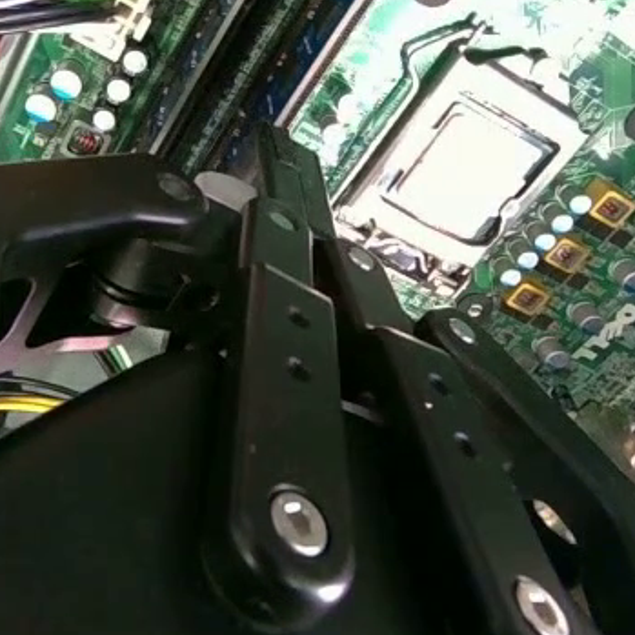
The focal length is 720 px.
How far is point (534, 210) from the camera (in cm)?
20.7
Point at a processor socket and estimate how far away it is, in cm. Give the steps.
Position in the image: (481, 141)
Endpoints: (404, 245), (525, 81)
Span in the image = √((525 − 404)² + (245 − 81)²) = 204 px
Actual span ≈ 5.6 cm
Depth = focal length × actual span / span in the image = 720 × 5.6 / 204 = 19.8 cm
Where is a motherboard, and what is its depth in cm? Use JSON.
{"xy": [528, 50], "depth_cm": 18.6}
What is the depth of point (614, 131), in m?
0.200
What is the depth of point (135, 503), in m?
0.067
